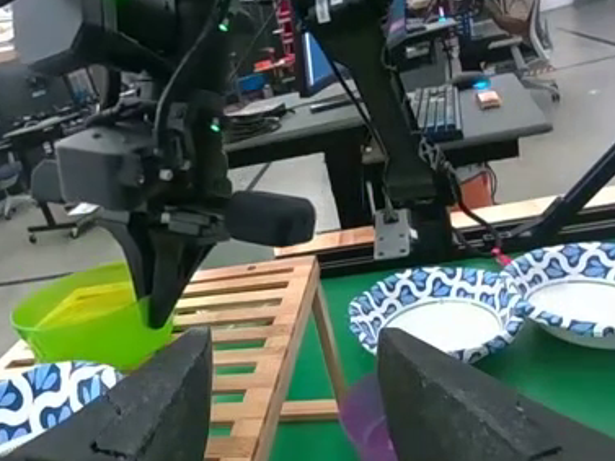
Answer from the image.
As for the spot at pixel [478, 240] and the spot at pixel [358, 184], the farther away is the spot at pixel [358, 184].
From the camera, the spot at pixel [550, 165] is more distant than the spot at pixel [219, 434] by 10 feet.
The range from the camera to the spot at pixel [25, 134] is 14 feet.
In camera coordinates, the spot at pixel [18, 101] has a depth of 15 feet.
